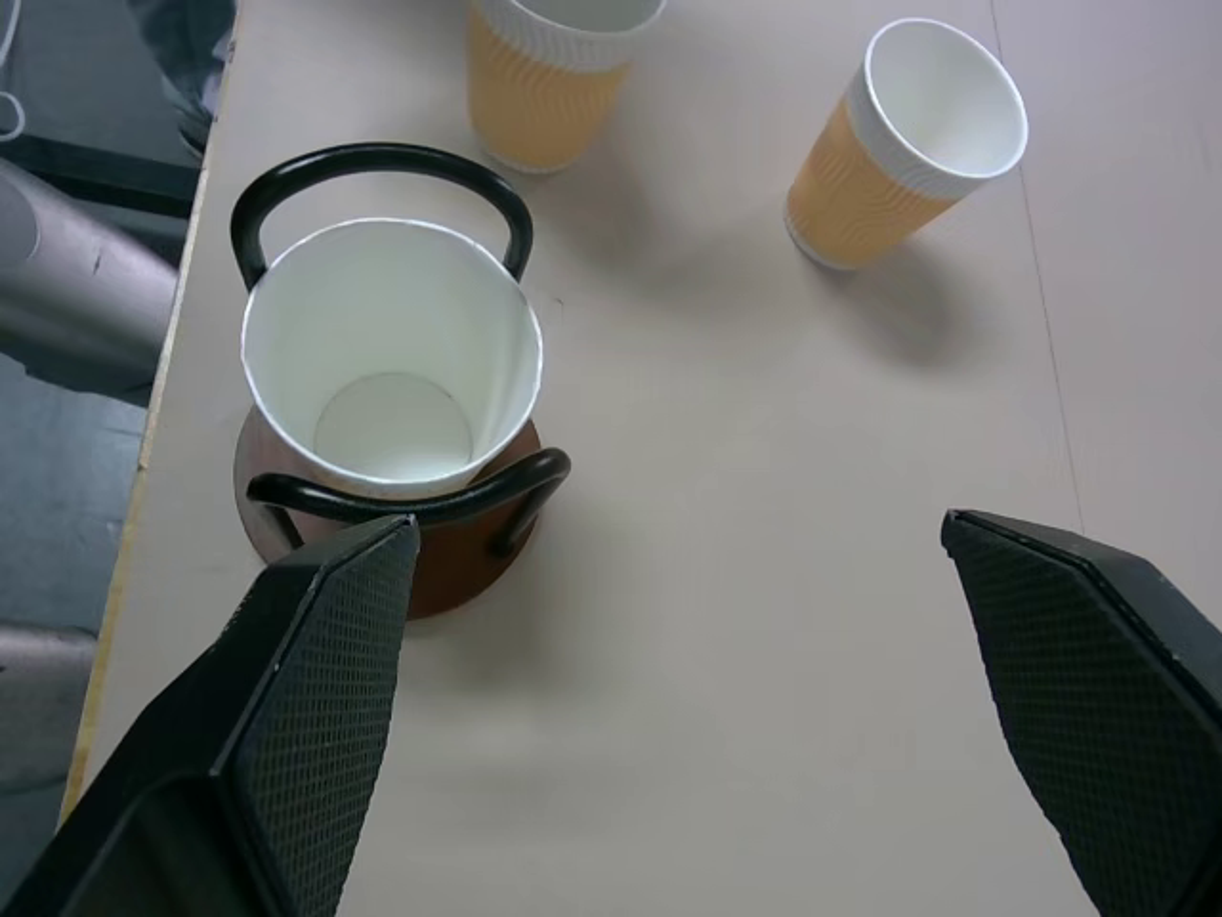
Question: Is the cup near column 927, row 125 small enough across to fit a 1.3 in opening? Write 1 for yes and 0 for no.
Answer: 0

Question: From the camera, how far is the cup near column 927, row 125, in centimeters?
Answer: About 32.5 cm.

